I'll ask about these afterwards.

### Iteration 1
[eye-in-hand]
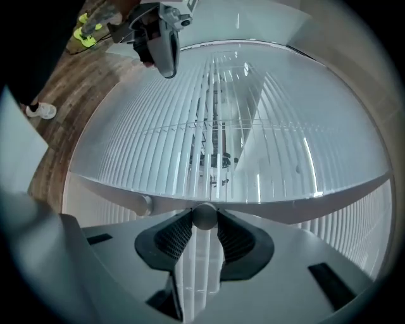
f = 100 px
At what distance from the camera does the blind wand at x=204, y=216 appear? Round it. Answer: The distance from the camera to the blind wand at x=204, y=216 comes out to 0.11 metres.

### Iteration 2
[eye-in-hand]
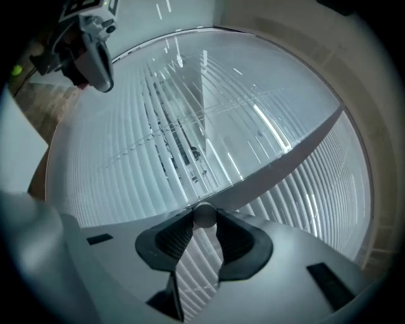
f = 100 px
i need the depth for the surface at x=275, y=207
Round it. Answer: The estimated depth of the surface at x=275, y=207 from the camera is 0.13 metres.

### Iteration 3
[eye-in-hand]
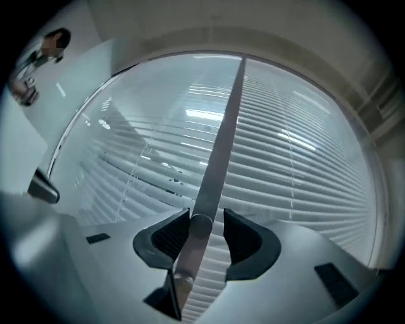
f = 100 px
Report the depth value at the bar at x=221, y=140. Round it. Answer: The bar at x=221, y=140 is at a depth of 0.18 metres.
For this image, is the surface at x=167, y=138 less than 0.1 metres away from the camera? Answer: no
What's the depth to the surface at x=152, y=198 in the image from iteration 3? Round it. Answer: The scene depth at the surface at x=152, y=198 in the image from iteration 3 is 0.15 metres.
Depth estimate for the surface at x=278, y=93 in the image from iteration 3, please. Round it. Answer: Looking through the camera, the surface at x=278, y=93 in the image from iteration 3 is about 0.27 metres away.
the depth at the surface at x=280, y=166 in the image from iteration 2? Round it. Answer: The distance from the camera to the surface at x=280, y=166 in the image from iteration 2 is 0.14 metres.
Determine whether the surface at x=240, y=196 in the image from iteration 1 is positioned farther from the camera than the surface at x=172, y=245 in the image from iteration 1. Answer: yes
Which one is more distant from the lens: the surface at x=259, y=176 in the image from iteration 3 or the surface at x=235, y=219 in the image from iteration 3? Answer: Of the surface at x=259, y=176 in the image from iteration 3 and the surface at x=235, y=219 in the image from iteration 3, the one with the larger depth is the surface at x=259, y=176 in the image from iteration 3.
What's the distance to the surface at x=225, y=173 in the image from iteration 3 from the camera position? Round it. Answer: As far as I can tell, the surface at x=225, y=173 in the image from iteration 3 is 0.16 metres from the camera.
